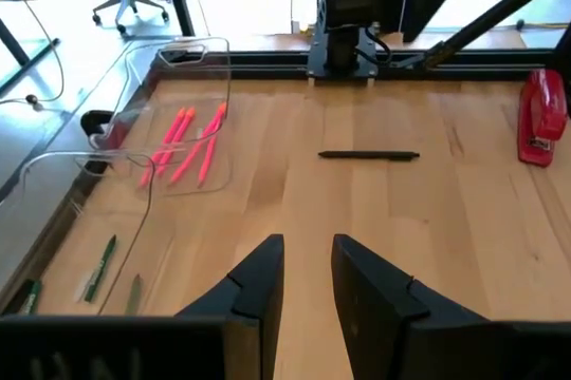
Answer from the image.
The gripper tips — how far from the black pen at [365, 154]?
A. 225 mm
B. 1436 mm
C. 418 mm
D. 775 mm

C

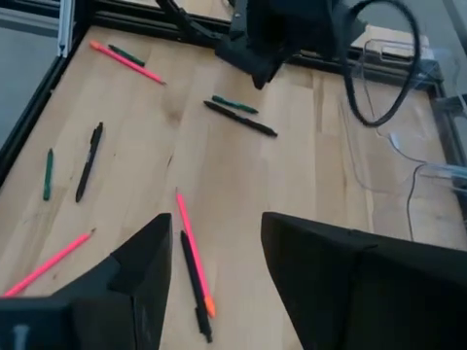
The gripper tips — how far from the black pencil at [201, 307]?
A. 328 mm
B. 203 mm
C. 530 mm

A

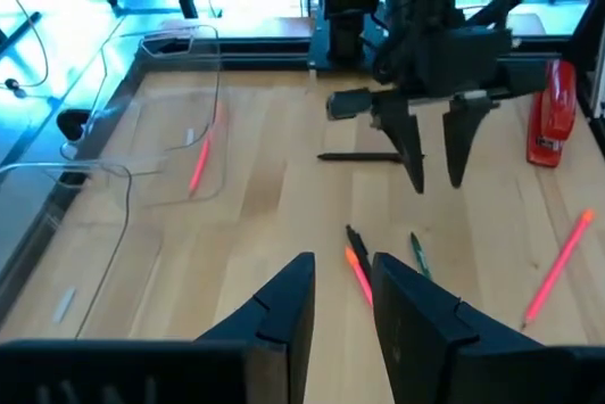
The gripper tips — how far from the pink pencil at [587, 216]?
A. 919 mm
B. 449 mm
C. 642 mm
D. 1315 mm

B

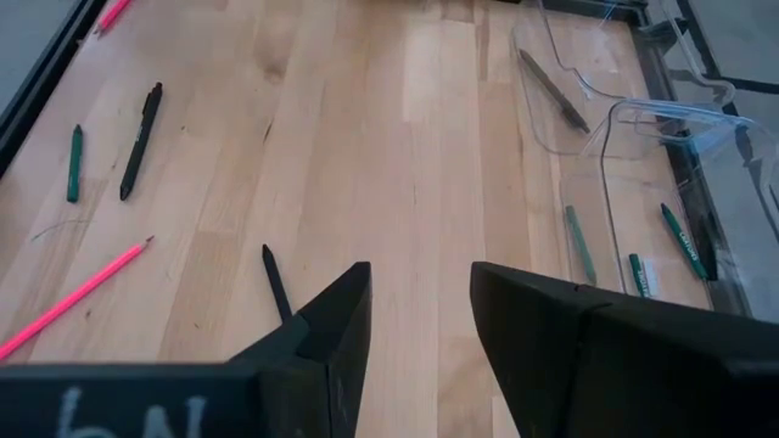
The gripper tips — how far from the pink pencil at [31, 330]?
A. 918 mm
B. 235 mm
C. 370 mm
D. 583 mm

C

